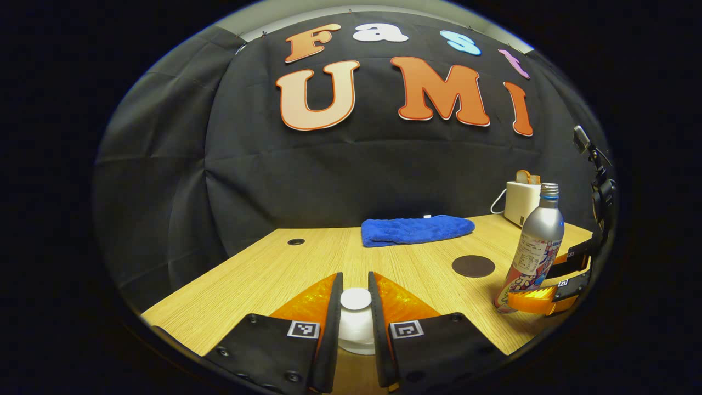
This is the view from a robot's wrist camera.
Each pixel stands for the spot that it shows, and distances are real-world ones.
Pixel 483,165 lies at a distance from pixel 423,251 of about 44cm.
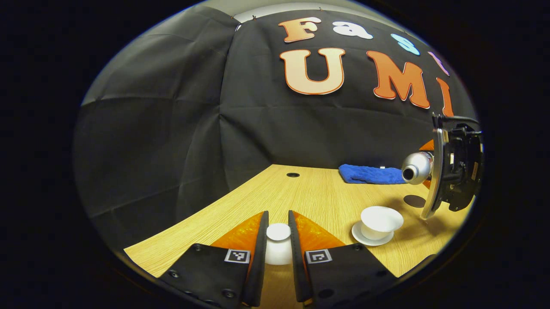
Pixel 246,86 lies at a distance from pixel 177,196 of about 66cm.
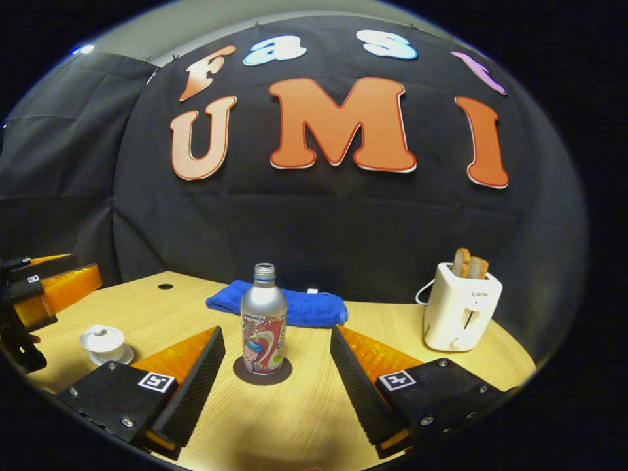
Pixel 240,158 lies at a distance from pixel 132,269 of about 78cm.
